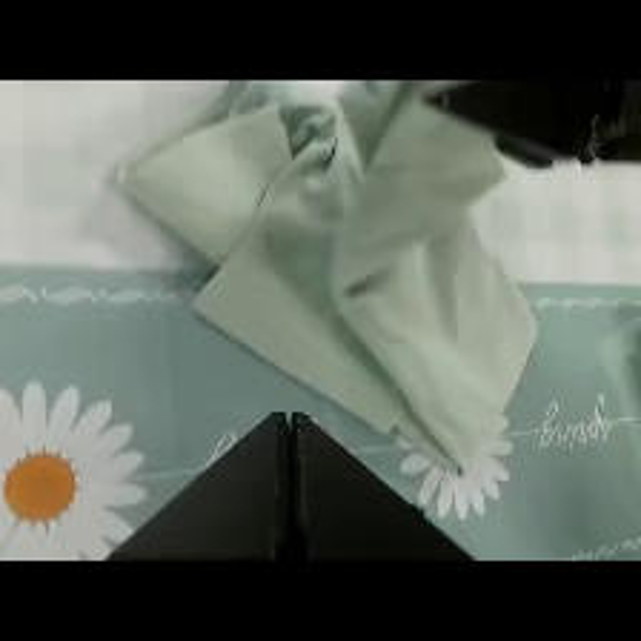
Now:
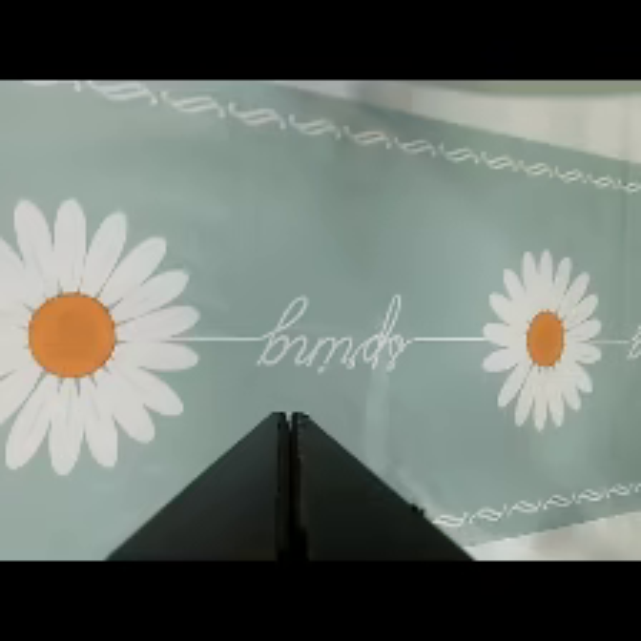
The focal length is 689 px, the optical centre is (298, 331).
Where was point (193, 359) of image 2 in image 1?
[141, 493]
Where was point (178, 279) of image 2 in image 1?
[123, 430]
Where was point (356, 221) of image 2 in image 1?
[270, 364]
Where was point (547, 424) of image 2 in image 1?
[470, 514]
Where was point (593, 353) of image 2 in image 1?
[505, 445]
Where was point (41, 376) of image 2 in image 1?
[16, 523]
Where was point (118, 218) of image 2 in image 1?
[72, 390]
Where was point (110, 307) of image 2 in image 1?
[69, 461]
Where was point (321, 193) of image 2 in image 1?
[238, 346]
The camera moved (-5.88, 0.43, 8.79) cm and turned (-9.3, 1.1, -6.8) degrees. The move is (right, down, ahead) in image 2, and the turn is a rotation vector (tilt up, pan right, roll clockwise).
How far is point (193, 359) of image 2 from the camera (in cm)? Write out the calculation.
In image 1: (141, 493)
Lens distortion: small
With the camera's turn undone = (141, 493) rotated by (9.3, -1.1, 6.8) degrees = (119, 359)
Parallax in x = 119 - 193 = -74 px
Pixels from centre = 119 - 298 = -179 px
Depth = (focal length * move right - pixels from centre * move ahead) / parallax = (689 * (-5.88) - (-179) * 8.79) / (-74) = (-4051.32 - (-1573.41)) / (-74) = -2477.91 / (-74) = 33.5 cm
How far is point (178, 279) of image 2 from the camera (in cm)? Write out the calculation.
In image 1: (123, 430)
Lens distortion: small
With the camera's turn undone = (123, 430) rotated by (9.3, -1.1, 6.8) degrees = (106, 296)
Parallax in x = 106 - 178 = -72 px
Pixels from centre = 106 - 298 = -192 px
Depth = (focal length * move right - pixels from centre * move ahead) / parallax = (689 * (-5.88) - (-192) * 8.79) / (-72) = (-4051.32 - (-1687.68)) / (-72) = -2363.64 / (-72) = 32.8 cm
